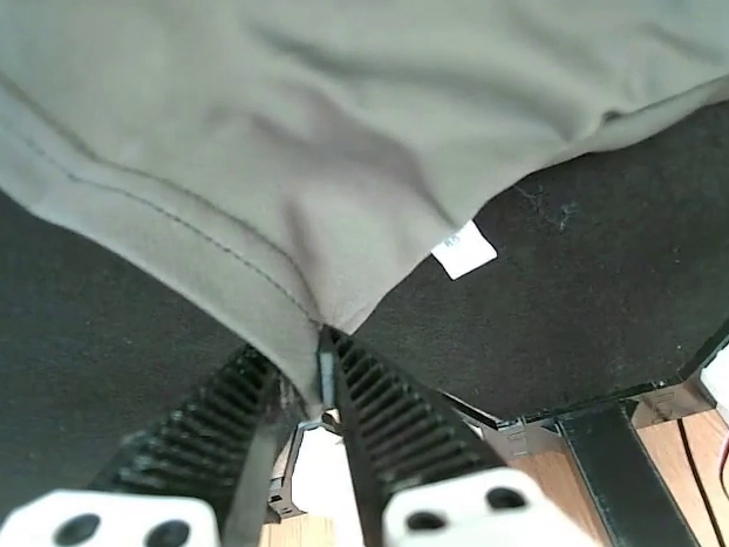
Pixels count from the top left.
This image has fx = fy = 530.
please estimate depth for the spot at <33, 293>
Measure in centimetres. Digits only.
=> 22.1
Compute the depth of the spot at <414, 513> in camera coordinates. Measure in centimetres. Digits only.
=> 7.6
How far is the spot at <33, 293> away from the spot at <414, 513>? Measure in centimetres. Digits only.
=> 20.7
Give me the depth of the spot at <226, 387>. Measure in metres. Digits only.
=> 0.103
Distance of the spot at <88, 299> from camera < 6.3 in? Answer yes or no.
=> No.
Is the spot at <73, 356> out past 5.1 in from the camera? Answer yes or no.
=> Yes.
